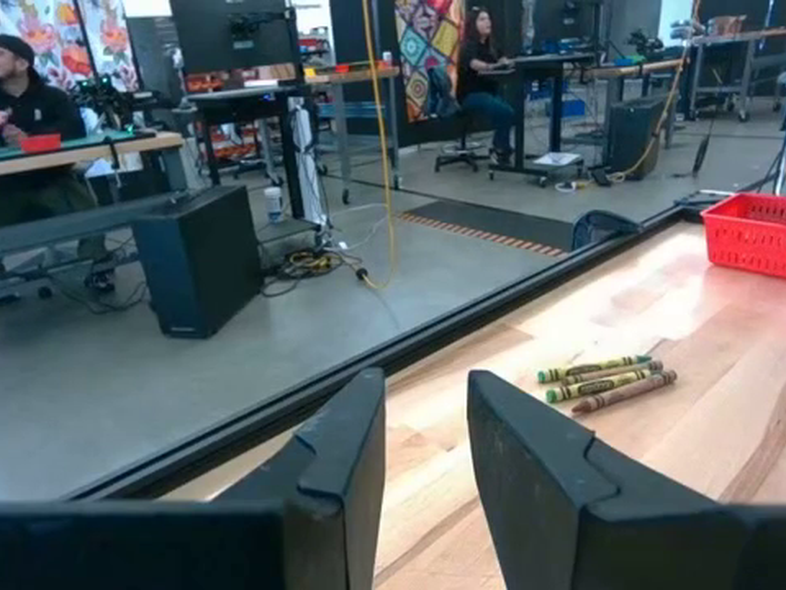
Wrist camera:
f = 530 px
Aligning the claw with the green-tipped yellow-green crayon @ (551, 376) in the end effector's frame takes 12cm to the right and 13cm down.
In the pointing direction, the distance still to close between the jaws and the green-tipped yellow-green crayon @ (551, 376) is 26cm.
